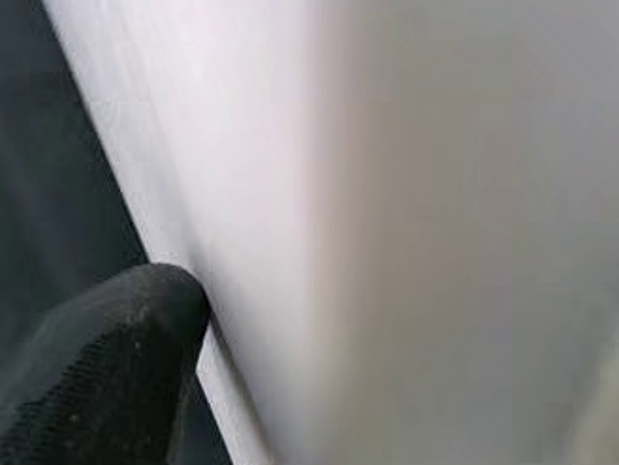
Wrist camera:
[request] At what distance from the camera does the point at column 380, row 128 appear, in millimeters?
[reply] 57
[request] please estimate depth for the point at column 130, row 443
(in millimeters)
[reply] 80
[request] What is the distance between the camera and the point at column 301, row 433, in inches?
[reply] 3.2
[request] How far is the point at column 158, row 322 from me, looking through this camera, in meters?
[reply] 0.084
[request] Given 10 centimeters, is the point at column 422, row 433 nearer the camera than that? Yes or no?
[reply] yes
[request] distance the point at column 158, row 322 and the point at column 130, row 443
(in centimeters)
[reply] 1.2
